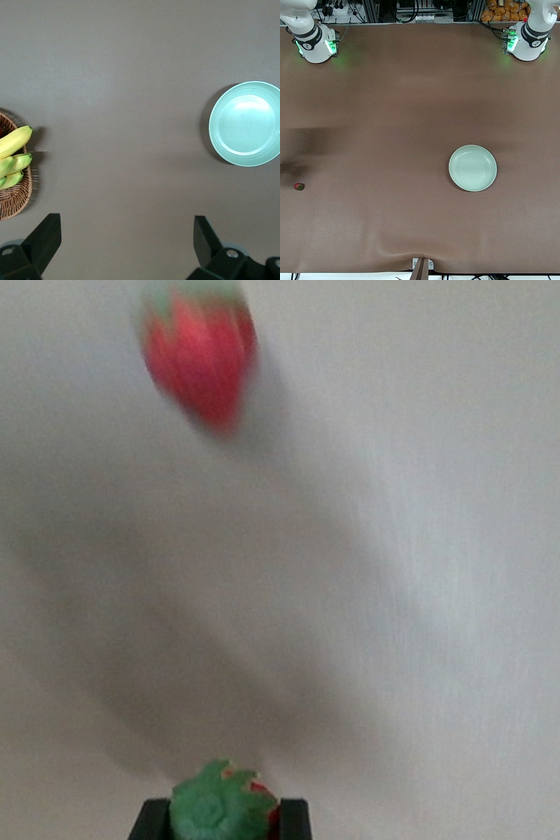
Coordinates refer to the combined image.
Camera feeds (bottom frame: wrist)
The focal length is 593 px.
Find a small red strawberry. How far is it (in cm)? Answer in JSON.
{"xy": [225, 837], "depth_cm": 13.8}
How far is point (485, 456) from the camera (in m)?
0.168
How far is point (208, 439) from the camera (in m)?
0.170
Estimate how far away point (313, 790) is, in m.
0.187
